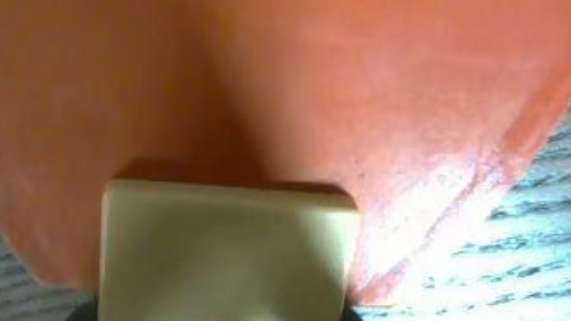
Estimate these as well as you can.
Prompt: Checking: how far is the orange blade at pixel [264, 21] from my camera right now in m?
Response: 0.08

Prompt: What's the range from the camera to point [529, 288] in m?
Response: 0.11

Prompt: Looking at this photo, what's the depth of point [301, 37] in m?
Response: 0.08

Prompt: Point [51, 208] — depth in m?
Response: 0.09

Prompt: Using depth, how far is point [529, 288] from the orange blade at pixel [264, 21] in m?
Response: 0.07

Prompt: Tell me the distance from the viewpoint to point [491, 47]. (Unit: m)
Response: 0.09

